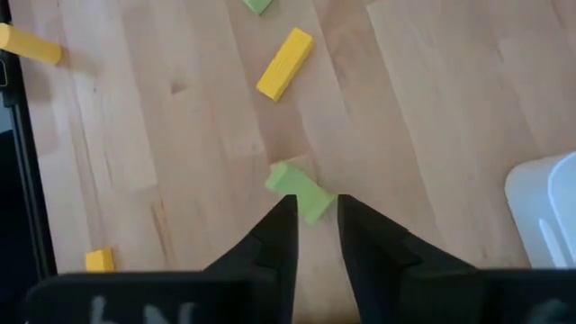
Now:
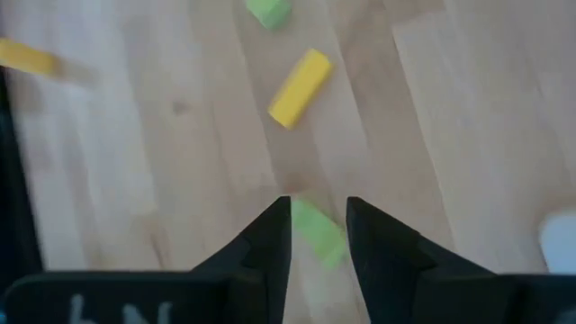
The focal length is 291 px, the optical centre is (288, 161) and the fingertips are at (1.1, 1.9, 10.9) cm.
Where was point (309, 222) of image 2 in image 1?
[294, 184]
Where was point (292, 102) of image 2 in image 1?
[279, 77]
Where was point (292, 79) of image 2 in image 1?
[278, 56]
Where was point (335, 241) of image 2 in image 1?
[317, 199]
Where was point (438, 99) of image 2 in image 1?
[410, 67]
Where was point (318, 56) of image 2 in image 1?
[301, 34]
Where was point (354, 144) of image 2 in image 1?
[334, 112]
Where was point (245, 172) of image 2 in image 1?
[236, 142]
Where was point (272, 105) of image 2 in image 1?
[261, 81]
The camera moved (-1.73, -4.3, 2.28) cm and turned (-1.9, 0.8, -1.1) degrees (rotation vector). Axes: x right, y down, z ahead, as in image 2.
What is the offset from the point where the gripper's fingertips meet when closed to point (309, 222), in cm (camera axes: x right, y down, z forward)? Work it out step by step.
Match in image 1: (294, 184)
Lens distortion: small
With the camera's turn undone = (294, 184) rotated by (1.9, -0.8, 1.1) degrees = (290, 174)
Parallax in y = 174 - 222 = -48 px
Pixels from centre = 174 - 161 = 13 px
Depth = (focal length * move down - pixels from centre * move ahead) / parallax = (291 * (-4.3) - 13 * 2.28) / (-48) = (-1251.3 - 29.64) / (-48) = -1280.94 / (-48) = 26.7 cm
Right of the camera = (x - centre x) * depth / focal length = (309 - 288) * 26.7 / 291 = 1.9 cm
Down from the camera = (y - centre y) * depth / focal length = (222 - 161) * 26.7 / 291 = 5.6 cm
From the fingertips = (right, down, depth) - fingertips = (1.9, 5.6, 26.7) - (1.1, 1.9, 10.9) = (0.8, 3.7, 15.8) cm
Would closing now pinch that exact spot? no
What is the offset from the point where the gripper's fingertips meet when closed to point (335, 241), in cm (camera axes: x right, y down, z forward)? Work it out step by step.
Match in image 1: (317, 199)
Lens distortion: small
With the camera's turn undone = (317, 199) rotated by (1.9, -0.8, 1.1) degrees = (312, 190)
Parallax in y = 190 - 241 = -51 px
Pixels from centre = 190 - 161 = 29 px
Depth = (focal length * move down - pixels from centre * move ahead) / parallax = (291 * (-4.3) - 29 * 2.28) / (-51) = (-1251.3 - 66.12) / (-51) = -1317.42 / (-51) = 25.8 cm
Right of the camera = (x - centre x) * depth / focal length = (335 - 288) * 25.8 / 291 = 4.2 cm
Down from the camera = (y - centre y) * depth / focal length = (241 - 161) * 25.8 / 291 = 7.1 cm
From the fingertips = (right, down, depth) - fingertips = (4.2, 7.1, 25.8) - (1.1, 1.9, 10.9) = (3.1, 5.2, 14.9) cm
Would closing now pinch that exact spot? no
